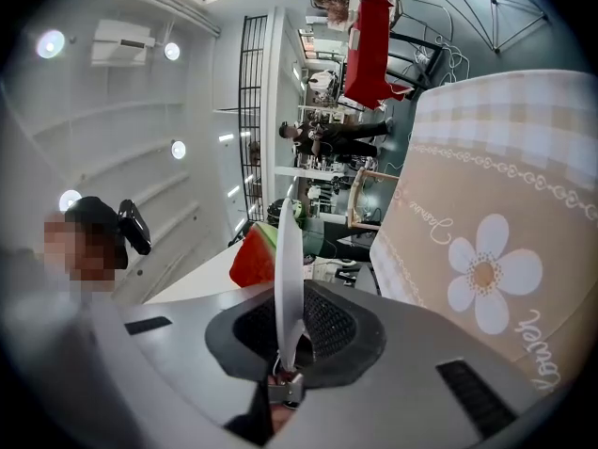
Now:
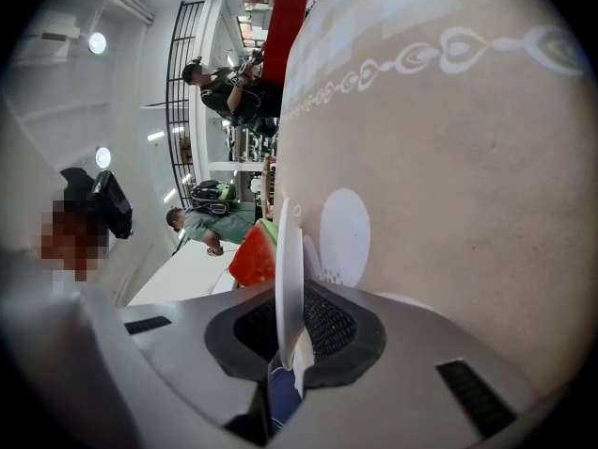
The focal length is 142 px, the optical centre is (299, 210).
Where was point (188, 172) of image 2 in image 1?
[254, 173]
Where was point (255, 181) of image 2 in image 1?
[313, 189]
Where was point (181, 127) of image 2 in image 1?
[251, 132]
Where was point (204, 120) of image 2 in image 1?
[274, 128]
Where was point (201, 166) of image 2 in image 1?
[268, 169]
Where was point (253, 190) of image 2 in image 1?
[310, 197]
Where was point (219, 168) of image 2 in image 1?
[283, 172]
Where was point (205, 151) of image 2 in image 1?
[273, 155]
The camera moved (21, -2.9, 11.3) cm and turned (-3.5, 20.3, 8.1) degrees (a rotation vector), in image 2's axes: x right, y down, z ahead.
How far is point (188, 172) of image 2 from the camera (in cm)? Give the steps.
Match in image 1: (254, 173)
Lens distortion: too large to triangulate
Depth by eye ≈ 415.6 cm
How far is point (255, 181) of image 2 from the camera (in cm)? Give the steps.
Match in image 1: (313, 189)
Lens distortion: small
With the camera's turn undone = (313, 189) rotated by (3.5, -20.3, -8.1) degrees = (258, 181)
Shift in x = 258 − 255 = 3 px, too small to triangulate
Depth by eye ≈ 760.3 cm
